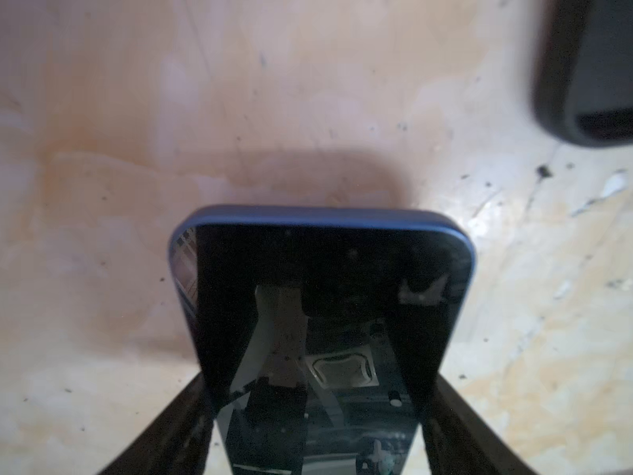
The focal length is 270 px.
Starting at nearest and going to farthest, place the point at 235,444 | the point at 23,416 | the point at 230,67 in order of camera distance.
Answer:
the point at 230,67
the point at 235,444
the point at 23,416

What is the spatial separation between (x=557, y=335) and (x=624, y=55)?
8.5 centimetres

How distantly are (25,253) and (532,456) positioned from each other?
0.228m

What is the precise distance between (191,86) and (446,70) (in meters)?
0.062

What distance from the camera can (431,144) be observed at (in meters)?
0.070

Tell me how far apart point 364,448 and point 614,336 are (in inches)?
3.97

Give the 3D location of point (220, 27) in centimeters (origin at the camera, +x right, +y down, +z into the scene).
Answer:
(-2.2, -4.5, 6.0)

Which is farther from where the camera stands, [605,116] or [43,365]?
[43,365]

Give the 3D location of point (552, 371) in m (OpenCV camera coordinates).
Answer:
(0.095, 0.050, 0.108)

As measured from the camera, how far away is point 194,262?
6.3cm

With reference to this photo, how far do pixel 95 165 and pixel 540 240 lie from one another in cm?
13.2

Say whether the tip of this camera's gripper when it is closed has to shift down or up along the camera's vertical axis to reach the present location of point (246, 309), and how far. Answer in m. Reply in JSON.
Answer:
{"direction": "up", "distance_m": 0.032}

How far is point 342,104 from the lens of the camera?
0.218 ft

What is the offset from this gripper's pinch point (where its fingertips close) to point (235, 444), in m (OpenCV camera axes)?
(-0.028, 0.019, 0.001)

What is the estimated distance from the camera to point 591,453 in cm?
13.3

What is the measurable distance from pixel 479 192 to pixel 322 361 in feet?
0.210

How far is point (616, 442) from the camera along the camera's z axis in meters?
0.129

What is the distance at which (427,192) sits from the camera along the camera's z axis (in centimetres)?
7.6

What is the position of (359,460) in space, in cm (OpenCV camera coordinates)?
(1.6, 7.6, 9.8)

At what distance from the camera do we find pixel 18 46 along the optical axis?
6.1 centimetres

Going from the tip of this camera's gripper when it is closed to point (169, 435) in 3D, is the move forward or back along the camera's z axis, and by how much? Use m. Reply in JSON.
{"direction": "back", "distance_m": 0.028}

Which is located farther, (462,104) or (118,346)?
(118,346)

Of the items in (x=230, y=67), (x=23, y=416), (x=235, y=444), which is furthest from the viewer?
(x=23, y=416)

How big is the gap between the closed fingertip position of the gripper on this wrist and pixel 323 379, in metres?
0.017

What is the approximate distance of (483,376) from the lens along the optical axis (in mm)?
109

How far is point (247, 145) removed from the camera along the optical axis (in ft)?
0.232

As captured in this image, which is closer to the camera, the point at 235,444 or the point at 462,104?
the point at 462,104
